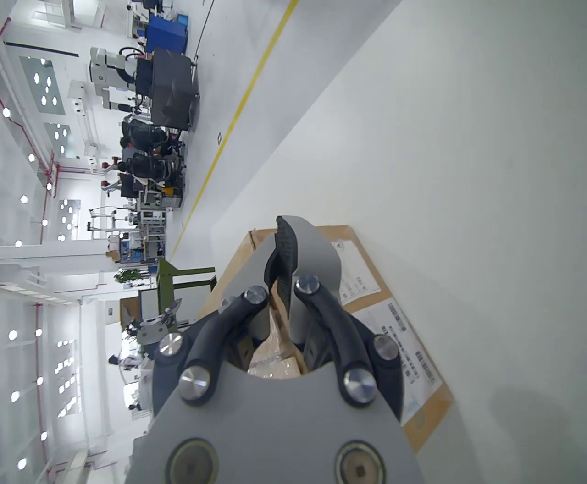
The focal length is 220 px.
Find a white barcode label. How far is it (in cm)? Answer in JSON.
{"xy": [357, 281], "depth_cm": 24.2}
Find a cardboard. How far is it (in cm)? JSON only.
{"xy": [427, 419], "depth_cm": 18.1}
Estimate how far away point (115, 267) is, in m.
5.212
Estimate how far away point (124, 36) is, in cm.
431.5
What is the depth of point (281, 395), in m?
0.054
